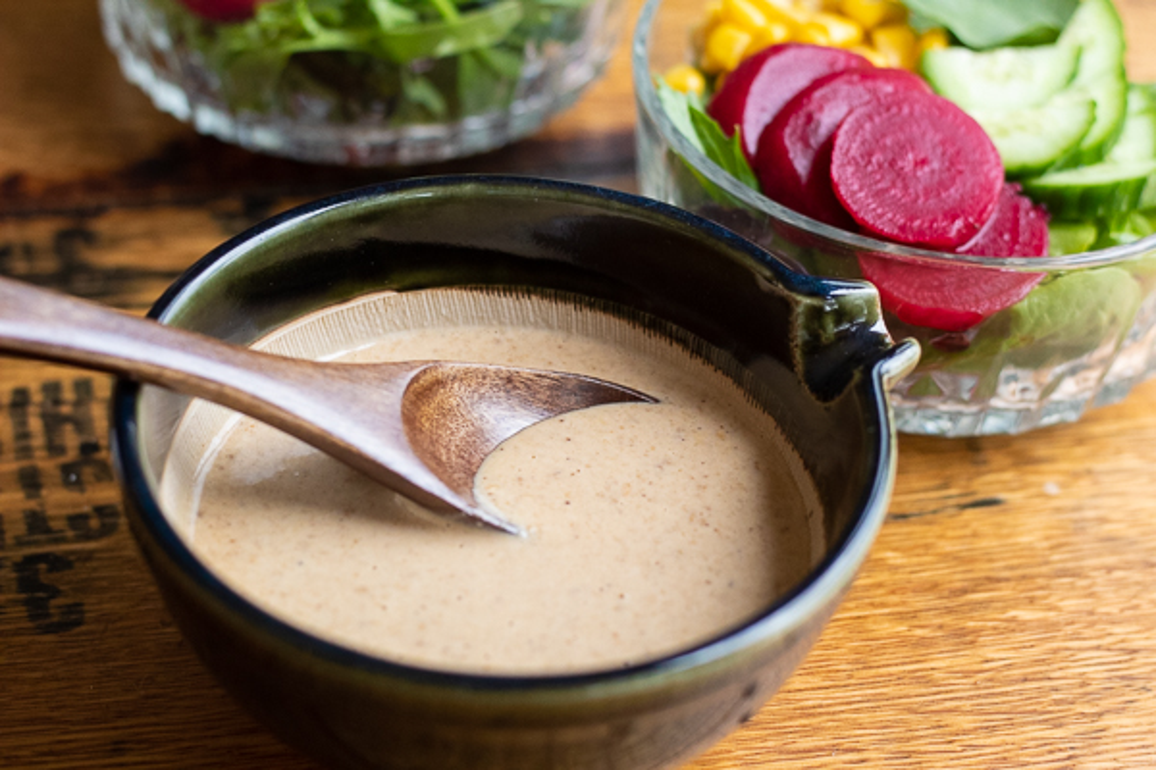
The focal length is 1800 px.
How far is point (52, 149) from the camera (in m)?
0.500
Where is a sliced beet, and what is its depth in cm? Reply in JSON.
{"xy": [964, 282], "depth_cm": 39.3}
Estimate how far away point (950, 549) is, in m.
0.404
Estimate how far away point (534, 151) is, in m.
0.517
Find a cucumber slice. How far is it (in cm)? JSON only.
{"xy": [1000, 76], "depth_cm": 45.5}
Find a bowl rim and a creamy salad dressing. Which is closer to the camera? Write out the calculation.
Bowl rim: at (546, 684), depth ≈ 28.6 cm
Creamy salad dressing: at (569, 482), depth ≈ 35.4 cm
Depths: 28.6 < 35.4
Closer to the camera: bowl rim
